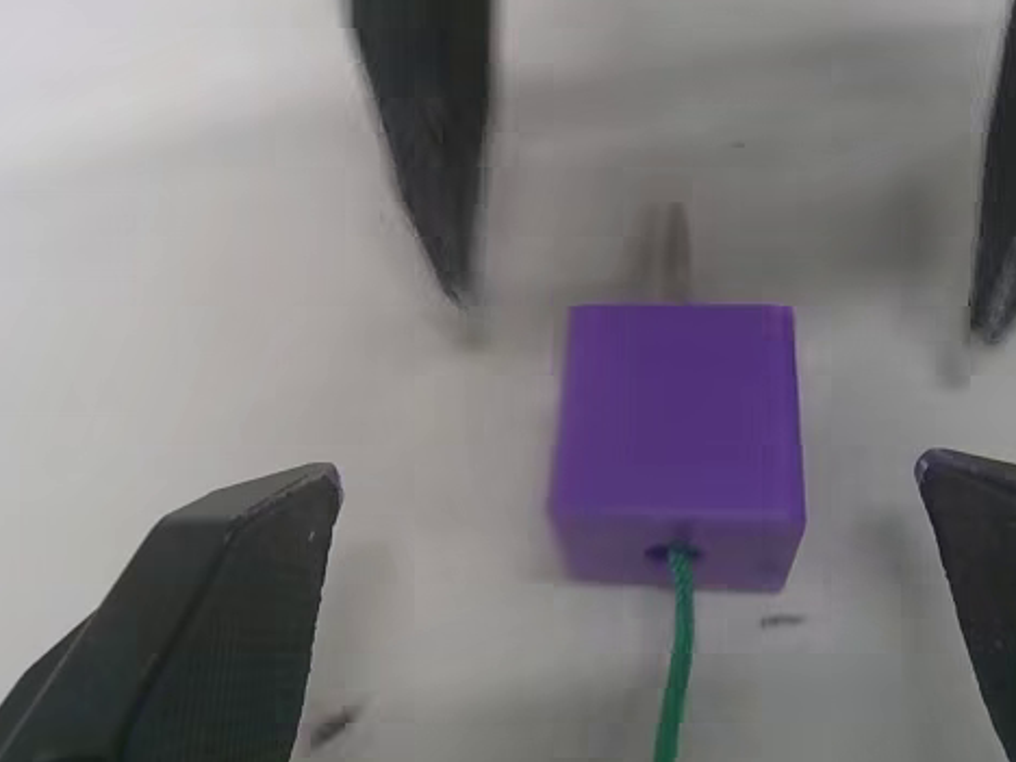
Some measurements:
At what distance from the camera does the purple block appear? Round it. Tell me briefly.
Maybe 10 cm.

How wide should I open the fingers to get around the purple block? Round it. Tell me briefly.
Approximately 3 cm.

